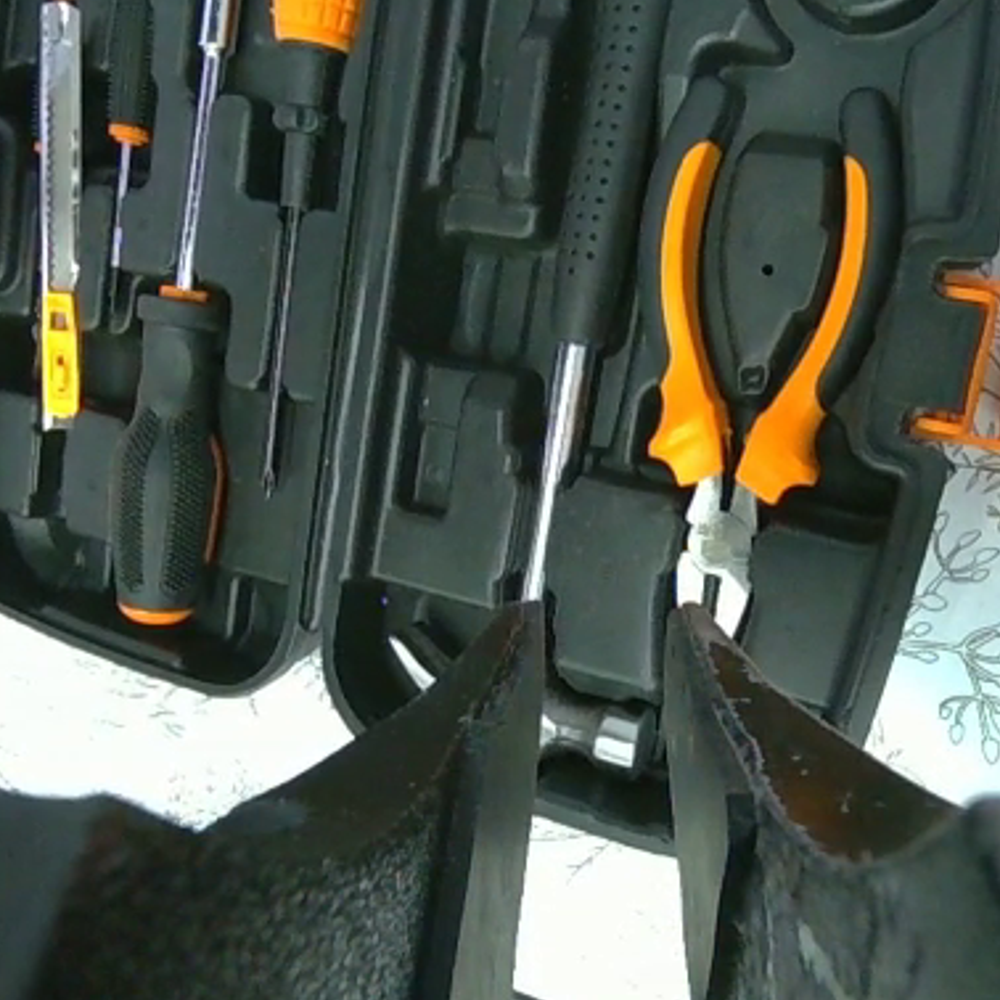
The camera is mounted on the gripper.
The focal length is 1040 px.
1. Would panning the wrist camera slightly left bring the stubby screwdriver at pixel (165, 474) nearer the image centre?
yes
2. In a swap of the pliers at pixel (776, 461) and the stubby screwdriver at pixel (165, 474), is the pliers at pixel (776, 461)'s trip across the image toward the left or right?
left
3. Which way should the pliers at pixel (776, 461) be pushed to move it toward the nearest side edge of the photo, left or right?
right
